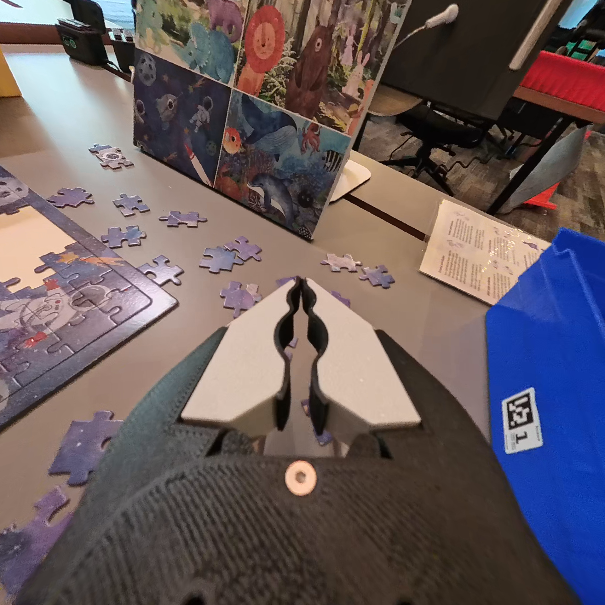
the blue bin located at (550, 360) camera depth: 16.8 cm
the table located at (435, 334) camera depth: 25.1 cm
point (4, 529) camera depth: 12.6 cm
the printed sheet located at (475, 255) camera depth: 34.6 cm
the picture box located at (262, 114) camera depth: 27.8 cm
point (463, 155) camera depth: 269.3 cm
